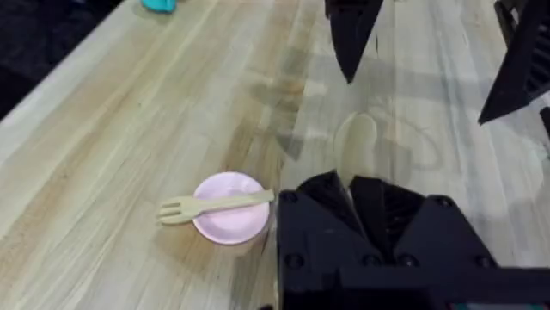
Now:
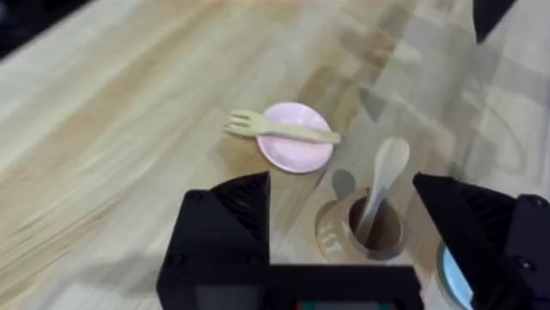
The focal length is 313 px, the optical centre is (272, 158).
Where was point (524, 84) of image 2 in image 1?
[422, 87]
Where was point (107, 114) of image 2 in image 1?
[28, 247]
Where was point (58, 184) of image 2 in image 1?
out of view
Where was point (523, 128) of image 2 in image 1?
[433, 127]
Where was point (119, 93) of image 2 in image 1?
[37, 220]
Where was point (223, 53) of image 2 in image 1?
[140, 144]
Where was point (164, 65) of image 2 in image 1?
[80, 175]
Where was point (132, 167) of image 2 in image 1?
[68, 297]
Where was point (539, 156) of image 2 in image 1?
[453, 148]
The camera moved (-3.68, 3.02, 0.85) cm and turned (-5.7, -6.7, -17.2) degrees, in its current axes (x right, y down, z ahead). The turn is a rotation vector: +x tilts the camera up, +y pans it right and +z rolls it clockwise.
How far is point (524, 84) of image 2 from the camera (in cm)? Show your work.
In image 1: (422, 87)
Lens distortion: small
Without the rotation = (422, 87) rotated by (5.7, 6.7, 17.2) degrees = (494, 106)
Shift in x = 494 - 524 = -30 px
Pixels from centre = 494 - 272 = 222 px
Depth = (focal length * move right - pixels from centre * move ahead) / shift = (313 * (-3.68) - 222 * 0.85) / (-30) = (-1151.84 - 188.7) / (-30) = -1340.54 / (-30) = 44.7 cm
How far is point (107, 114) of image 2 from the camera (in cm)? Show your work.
In image 1: (28, 247)
Lens distortion: small
Without the rotation = (28, 247) rotated by (5.7, 6.7, 17.2) degrees = (75, 145)
Shift in x = 75 - 107 = -32 px
Pixels from centre = 75 - 272 = -197 px
Depth = (focal length * move right - pixels from centre * move ahead) / shift = (313 * (-3.68) - (-197) * 0.85) / (-32) = (-1151.84 - (-167.45)) / (-32) = -984.39 / (-32) = 30.8 cm
